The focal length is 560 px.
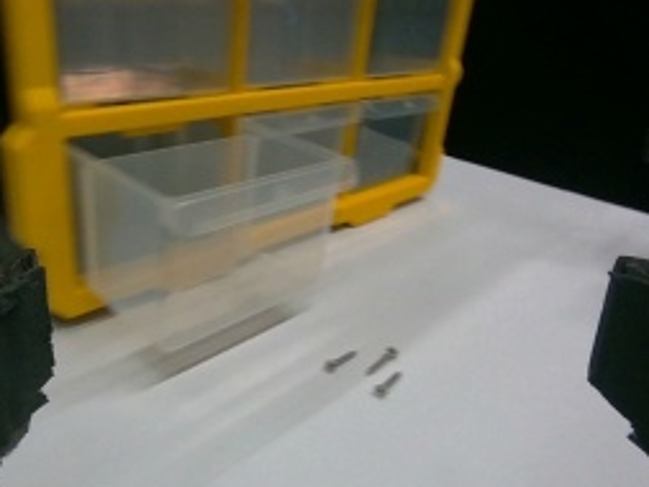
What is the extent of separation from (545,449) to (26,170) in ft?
0.912

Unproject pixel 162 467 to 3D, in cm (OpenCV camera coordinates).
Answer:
(-6.8, 9.4, 22.5)

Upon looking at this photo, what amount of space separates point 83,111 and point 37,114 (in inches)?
1.12

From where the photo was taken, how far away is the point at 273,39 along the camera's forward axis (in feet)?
1.166

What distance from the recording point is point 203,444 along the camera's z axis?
0.788 ft

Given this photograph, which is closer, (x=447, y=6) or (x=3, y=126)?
(x=3, y=126)

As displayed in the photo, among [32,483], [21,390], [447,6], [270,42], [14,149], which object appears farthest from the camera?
[447,6]

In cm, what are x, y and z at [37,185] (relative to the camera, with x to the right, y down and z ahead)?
(-13.9, -2.8, 25.6)

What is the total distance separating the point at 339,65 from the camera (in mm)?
414

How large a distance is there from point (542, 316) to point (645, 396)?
0.316 meters

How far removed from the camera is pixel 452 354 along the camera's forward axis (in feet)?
1.087

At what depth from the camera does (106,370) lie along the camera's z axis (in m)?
0.273

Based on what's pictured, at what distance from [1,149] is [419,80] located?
0.344m

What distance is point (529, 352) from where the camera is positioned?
13.57 inches

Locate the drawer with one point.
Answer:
(211, 203)

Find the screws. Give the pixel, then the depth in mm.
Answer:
(386, 357), 318 mm

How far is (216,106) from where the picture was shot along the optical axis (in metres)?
0.330

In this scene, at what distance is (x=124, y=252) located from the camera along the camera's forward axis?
25.6 centimetres
